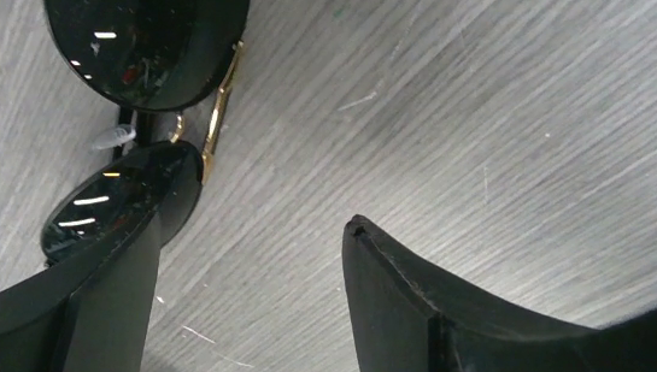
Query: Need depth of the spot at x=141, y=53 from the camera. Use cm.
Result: 11.9
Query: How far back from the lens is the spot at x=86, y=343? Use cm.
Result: 8.4
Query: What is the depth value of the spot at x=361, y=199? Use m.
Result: 0.179
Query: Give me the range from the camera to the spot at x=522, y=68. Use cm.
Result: 14.7
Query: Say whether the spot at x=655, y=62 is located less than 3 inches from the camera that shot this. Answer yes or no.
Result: No.
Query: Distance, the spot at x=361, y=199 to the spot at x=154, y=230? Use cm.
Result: 7.1
